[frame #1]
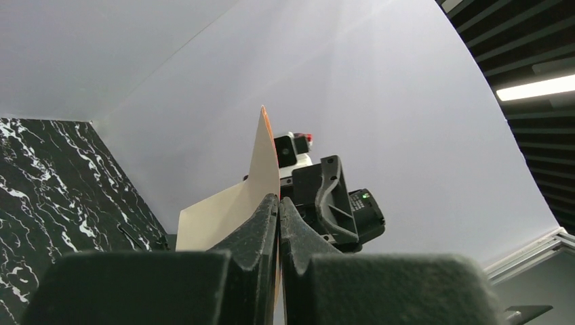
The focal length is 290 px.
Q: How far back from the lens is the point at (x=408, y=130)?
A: 77.0 centimetres
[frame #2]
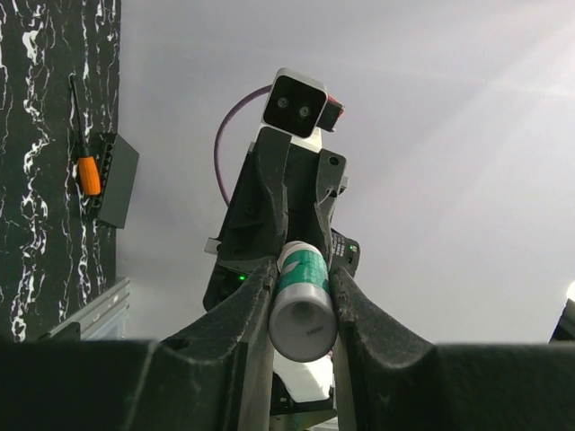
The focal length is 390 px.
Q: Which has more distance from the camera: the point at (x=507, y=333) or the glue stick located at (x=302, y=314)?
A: the point at (x=507, y=333)
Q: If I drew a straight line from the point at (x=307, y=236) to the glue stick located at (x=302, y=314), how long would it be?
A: 12.5 centimetres
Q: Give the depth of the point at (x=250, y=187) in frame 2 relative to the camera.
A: 26.4 centimetres
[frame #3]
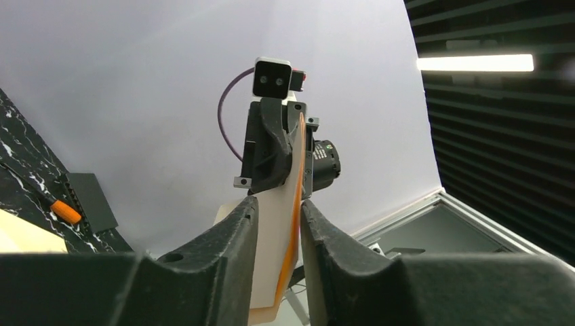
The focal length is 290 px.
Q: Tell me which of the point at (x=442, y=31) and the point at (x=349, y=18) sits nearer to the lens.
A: the point at (x=349, y=18)
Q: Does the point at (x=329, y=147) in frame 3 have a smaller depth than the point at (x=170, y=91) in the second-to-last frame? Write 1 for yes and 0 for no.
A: 1
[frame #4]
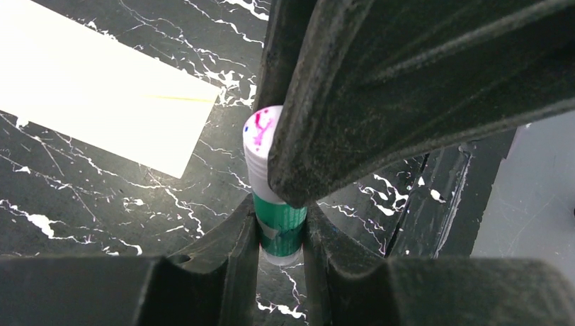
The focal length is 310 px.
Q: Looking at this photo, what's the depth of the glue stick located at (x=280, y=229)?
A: 11.2 centimetres
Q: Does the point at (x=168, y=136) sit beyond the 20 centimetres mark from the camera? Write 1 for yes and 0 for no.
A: 1
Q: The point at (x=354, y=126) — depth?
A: 6.3 centimetres
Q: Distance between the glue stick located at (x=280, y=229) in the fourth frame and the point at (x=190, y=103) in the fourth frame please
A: 26.2 centimetres
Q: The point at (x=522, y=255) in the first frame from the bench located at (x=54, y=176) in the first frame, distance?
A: 119.4 centimetres
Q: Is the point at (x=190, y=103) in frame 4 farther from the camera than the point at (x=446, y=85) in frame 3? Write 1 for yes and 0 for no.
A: 0
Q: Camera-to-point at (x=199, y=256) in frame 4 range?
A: 7.6 centimetres
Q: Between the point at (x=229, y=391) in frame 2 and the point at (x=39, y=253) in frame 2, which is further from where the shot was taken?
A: the point at (x=39, y=253) in frame 2
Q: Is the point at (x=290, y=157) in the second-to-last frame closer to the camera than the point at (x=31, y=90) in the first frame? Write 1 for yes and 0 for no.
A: 1
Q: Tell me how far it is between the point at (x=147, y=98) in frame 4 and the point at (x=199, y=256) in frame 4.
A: 29.2 centimetres
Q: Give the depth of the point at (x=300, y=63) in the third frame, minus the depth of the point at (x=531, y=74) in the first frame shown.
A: -144.4 centimetres
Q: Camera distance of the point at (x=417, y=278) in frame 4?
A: 3.2 centimetres
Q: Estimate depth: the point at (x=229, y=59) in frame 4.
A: 35.7 centimetres
